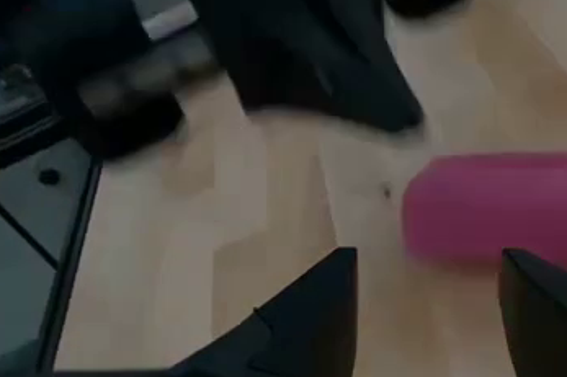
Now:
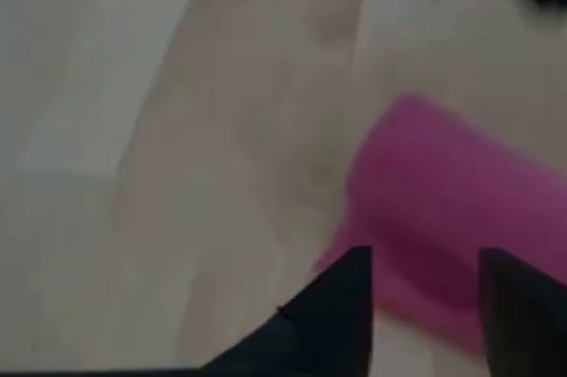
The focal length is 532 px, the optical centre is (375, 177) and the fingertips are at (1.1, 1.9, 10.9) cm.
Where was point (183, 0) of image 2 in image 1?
[212, 263]
